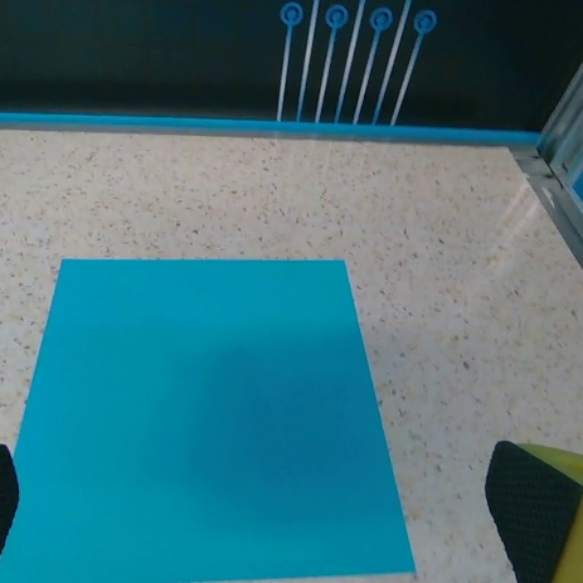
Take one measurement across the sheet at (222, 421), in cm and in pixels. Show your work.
True size ≈ 18.9 cm
Opposite edges: (23, 421), (380, 421)
Size in pixels = 380 - 23 = 357 px
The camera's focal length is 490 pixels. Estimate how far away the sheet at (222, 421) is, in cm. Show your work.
Distance from the camera = focal length * true size / size in pixels = 490 * 18.9 / 357 = 25.9 cm
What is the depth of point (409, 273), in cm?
33.8
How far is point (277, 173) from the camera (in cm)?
40.0
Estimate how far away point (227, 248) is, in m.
0.342
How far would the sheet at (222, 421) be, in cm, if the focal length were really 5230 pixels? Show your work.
Distance from the camera = focal length * true size / size in pixels = 5230 * 18.9 / 357 = 276.9 cm
